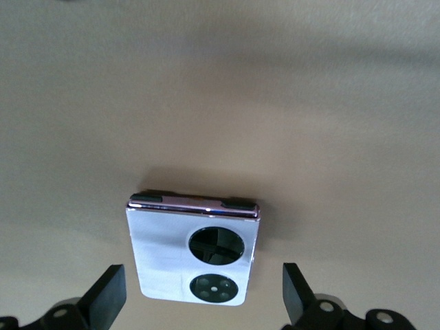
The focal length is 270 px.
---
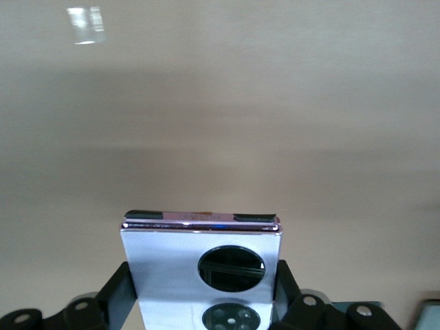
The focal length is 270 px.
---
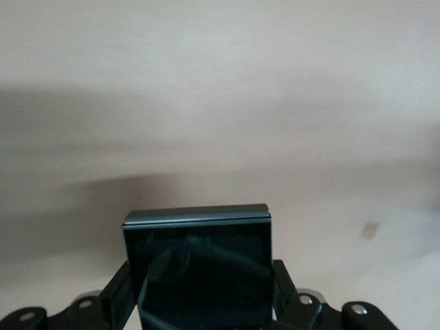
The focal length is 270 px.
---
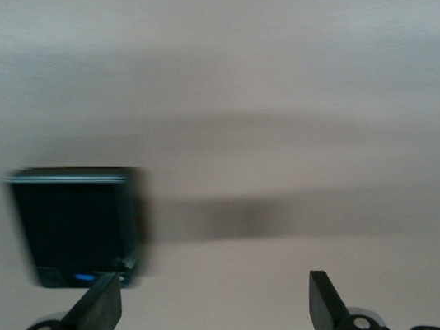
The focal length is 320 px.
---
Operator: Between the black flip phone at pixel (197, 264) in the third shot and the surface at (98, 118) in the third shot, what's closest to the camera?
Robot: the black flip phone at pixel (197, 264) in the third shot
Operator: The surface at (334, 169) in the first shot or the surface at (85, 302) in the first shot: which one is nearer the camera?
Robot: the surface at (85, 302) in the first shot
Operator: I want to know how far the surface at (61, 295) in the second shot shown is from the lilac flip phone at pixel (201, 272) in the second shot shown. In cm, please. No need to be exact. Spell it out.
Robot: thirty-five centimetres
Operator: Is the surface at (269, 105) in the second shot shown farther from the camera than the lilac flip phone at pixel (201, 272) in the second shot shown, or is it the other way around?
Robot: the surface at (269, 105) in the second shot shown
